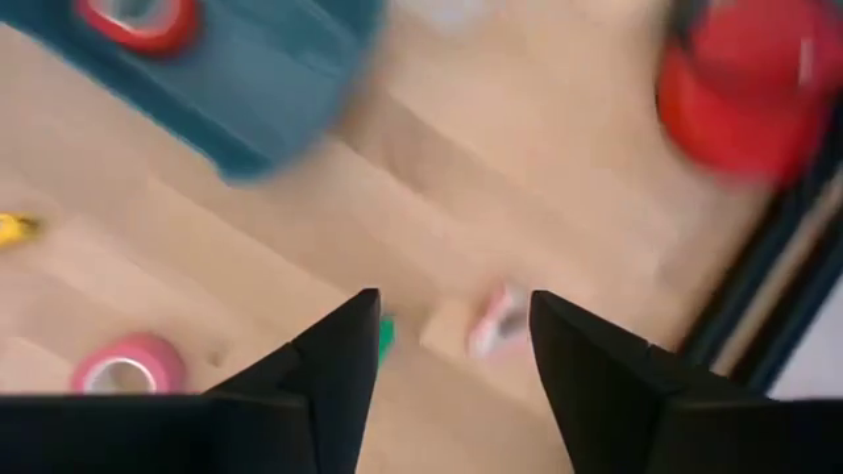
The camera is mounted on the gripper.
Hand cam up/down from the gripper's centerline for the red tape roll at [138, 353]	down
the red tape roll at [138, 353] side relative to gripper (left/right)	left
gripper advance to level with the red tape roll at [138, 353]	14.3 cm
